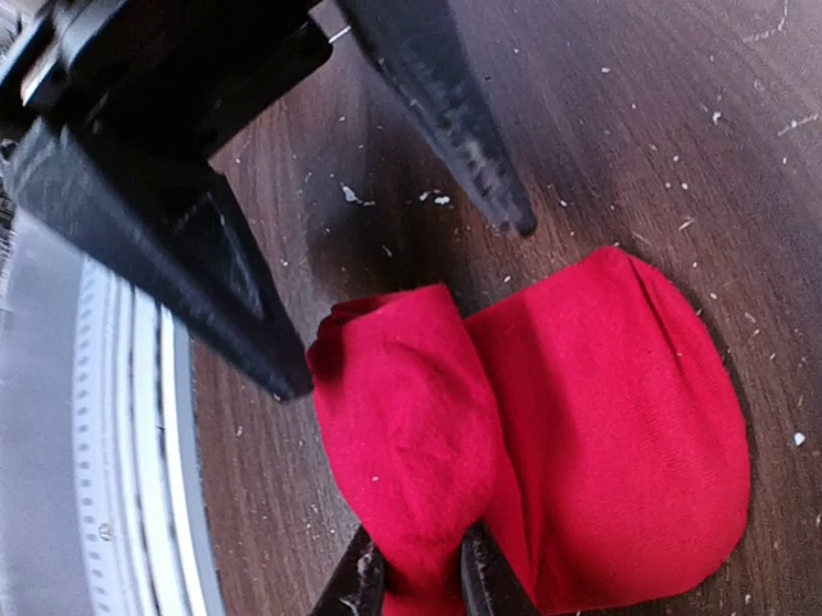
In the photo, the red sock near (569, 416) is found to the right of the gripper.
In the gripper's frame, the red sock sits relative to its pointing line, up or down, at 25 mm up.
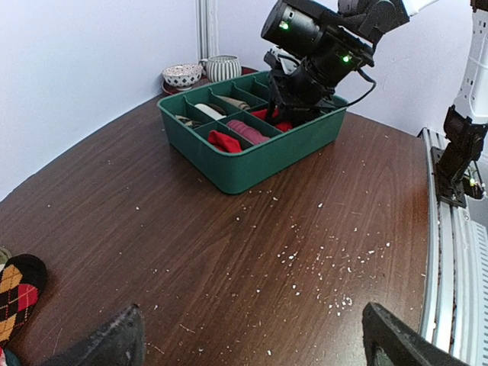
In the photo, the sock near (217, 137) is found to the left of the gripper.
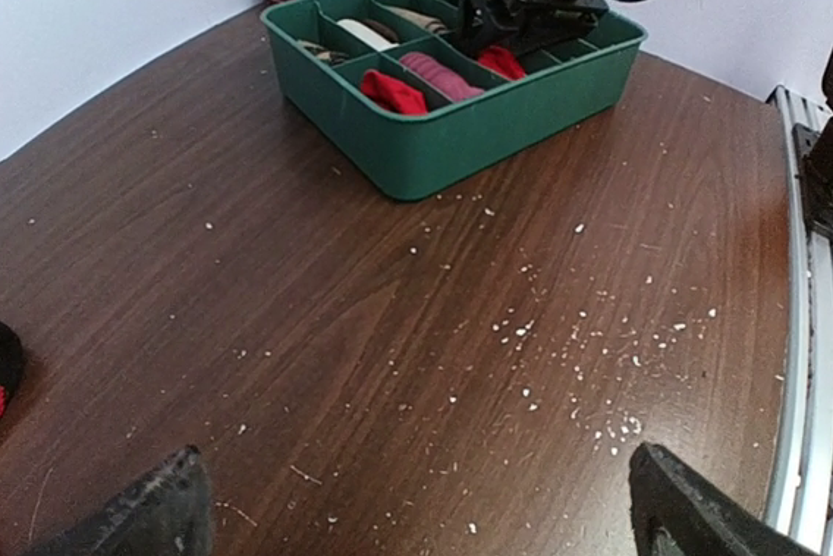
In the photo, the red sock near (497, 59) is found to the right of the gripper.
